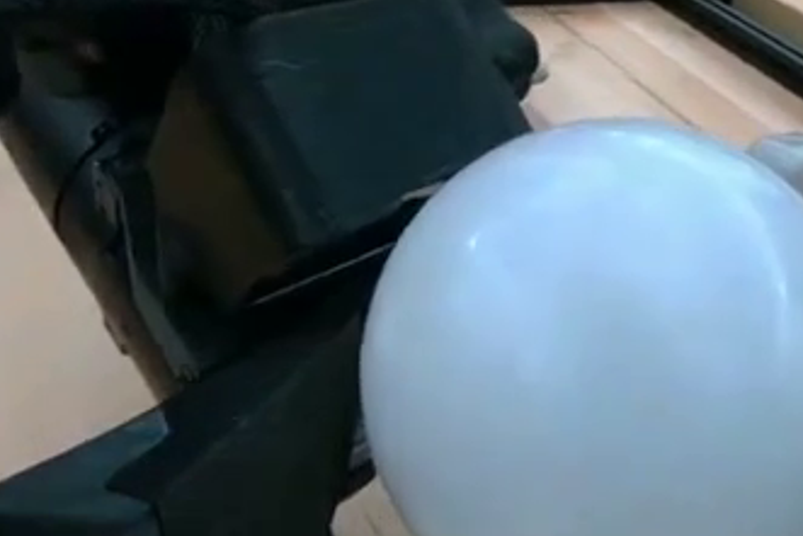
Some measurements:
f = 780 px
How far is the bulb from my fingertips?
3.3 centimetres

